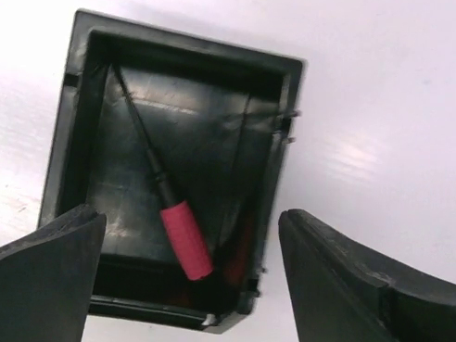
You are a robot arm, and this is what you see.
1. How close are the fingertips to the screwdriver seen at column 184, row 235, distance-wise?
9.9 cm
